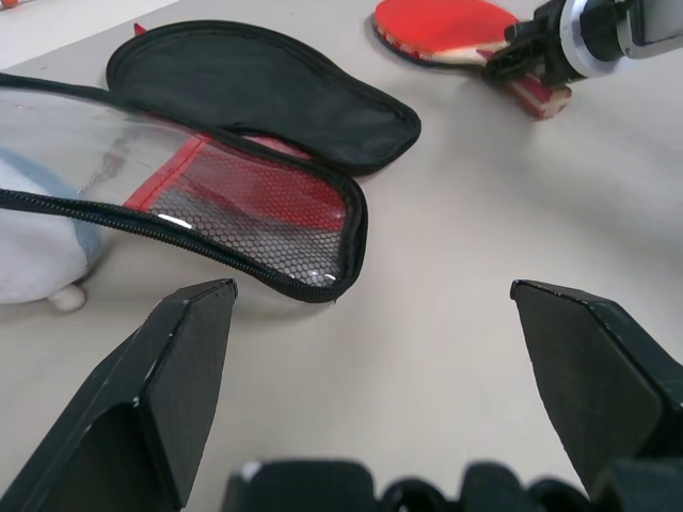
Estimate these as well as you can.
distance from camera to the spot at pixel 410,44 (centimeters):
38
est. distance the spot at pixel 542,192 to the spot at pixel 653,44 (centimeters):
10
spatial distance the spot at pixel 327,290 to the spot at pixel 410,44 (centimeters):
28
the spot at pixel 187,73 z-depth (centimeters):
34
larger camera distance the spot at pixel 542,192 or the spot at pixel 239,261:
spot at pixel 542,192
